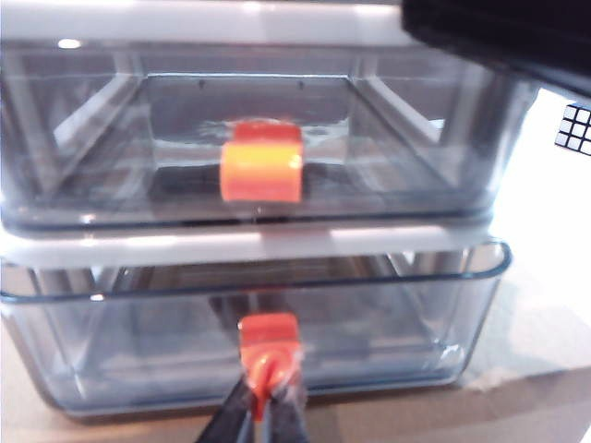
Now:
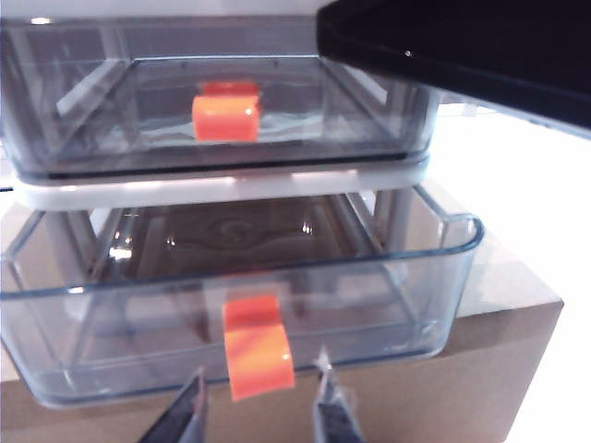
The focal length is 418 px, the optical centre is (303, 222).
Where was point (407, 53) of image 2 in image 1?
moved
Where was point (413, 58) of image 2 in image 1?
moved
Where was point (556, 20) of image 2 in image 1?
out of view
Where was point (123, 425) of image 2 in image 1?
out of view
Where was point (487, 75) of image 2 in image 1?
moved
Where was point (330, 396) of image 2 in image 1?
on the gripper
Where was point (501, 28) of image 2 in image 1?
out of view
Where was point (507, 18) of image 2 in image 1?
out of view
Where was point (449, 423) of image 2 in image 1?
out of view
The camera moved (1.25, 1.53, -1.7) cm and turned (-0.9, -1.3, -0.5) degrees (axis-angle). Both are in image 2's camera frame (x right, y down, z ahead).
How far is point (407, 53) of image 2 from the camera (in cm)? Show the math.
Match in image 1: it moved, so can't triangulate
Depth ~ 9.2 cm
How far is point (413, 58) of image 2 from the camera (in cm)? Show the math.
Match in image 1: it moved, so can't triangulate
Depth ~ 9.1 cm
